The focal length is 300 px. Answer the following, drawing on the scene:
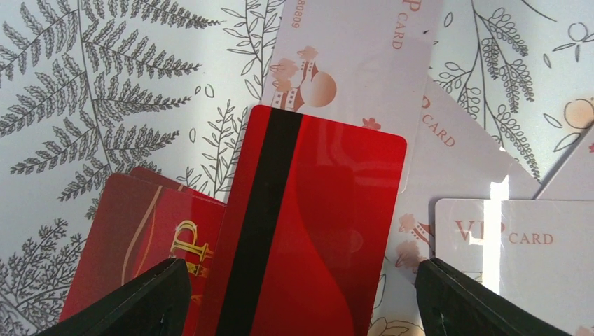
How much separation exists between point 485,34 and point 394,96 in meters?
0.040

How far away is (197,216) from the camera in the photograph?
0.336ft

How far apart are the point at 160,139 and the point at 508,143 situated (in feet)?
0.392

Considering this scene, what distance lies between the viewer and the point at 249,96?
0.350 ft

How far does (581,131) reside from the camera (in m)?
0.101

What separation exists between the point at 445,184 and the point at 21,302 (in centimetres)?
15.0

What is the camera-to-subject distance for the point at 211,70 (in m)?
0.108

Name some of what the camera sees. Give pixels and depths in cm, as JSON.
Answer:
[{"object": "gold-lettered red card", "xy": [140, 246], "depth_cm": 10.3}, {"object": "patterned cloth", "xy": [85, 85], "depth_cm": 11.0}, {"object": "red striped card", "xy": [308, 230], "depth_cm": 10.0}]

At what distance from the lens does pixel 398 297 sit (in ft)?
0.323

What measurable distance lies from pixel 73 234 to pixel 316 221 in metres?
0.085

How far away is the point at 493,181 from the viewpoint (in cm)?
10.0

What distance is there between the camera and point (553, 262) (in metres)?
0.097

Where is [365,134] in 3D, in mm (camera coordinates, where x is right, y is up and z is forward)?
(23, 11, 103)

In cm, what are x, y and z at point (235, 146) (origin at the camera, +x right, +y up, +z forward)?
(-2.2, 0.7, 10.5)

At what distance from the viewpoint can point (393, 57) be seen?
0.105m
